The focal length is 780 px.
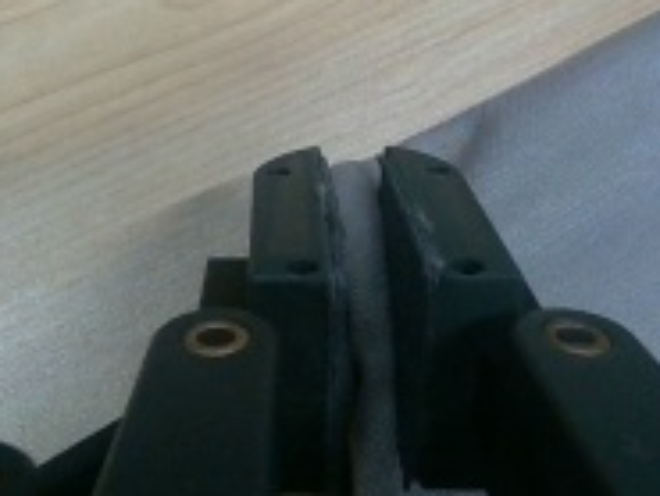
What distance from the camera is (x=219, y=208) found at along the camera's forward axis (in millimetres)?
116

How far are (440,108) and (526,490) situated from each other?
0.239 ft

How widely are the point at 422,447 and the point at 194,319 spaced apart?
0.027m

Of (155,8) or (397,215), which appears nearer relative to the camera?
(397,215)

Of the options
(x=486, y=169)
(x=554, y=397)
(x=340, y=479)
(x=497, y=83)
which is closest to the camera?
(x=554, y=397)

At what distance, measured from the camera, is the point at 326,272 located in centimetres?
7.8

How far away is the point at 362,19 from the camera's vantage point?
0.443ft

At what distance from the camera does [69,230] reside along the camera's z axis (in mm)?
111

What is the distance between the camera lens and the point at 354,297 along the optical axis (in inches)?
3.74

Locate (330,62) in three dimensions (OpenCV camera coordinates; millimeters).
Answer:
(0, -32, 130)

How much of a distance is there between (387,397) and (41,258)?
0.053 metres

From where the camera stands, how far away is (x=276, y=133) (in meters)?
0.123

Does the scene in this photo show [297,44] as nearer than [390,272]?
No

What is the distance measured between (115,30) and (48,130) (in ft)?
0.072

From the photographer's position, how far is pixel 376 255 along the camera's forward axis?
9.7cm

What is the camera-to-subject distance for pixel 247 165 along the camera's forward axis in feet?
0.394

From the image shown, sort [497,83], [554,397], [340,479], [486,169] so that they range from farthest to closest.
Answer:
[497,83] > [486,169] > [340,479] > [554,397]

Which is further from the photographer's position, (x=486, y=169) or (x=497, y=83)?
(x=497, y=83)

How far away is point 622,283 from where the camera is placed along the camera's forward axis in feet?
0.352

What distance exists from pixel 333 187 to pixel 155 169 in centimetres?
3.1

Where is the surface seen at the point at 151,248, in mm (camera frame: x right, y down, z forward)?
(-26, 0, 112)

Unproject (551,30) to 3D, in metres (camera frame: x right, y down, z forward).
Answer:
(0.040, -0.040, 0.141)

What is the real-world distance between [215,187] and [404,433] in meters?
0.050
